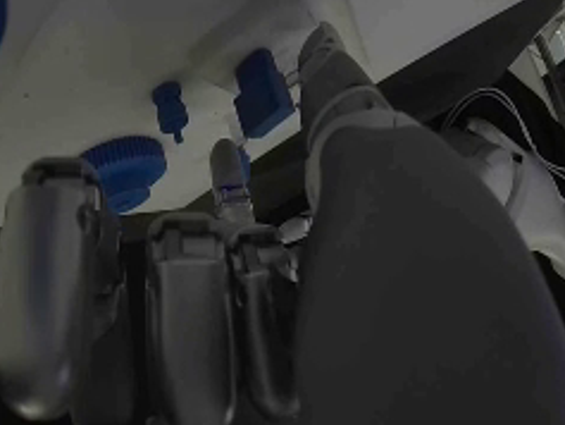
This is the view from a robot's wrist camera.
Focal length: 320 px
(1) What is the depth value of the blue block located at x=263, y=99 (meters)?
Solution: 0.130
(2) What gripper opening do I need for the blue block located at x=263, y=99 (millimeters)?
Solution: 22
